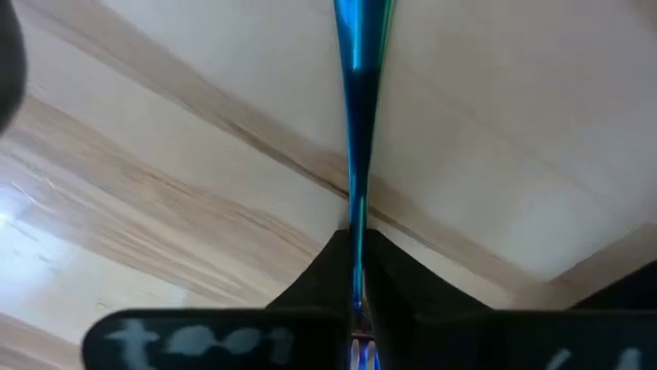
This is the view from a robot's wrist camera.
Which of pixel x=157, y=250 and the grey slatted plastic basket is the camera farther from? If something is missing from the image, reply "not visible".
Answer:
not visible
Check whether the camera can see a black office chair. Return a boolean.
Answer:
false
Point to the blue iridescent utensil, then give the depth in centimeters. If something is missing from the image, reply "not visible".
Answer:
x=358, y=103, 8.8 cm
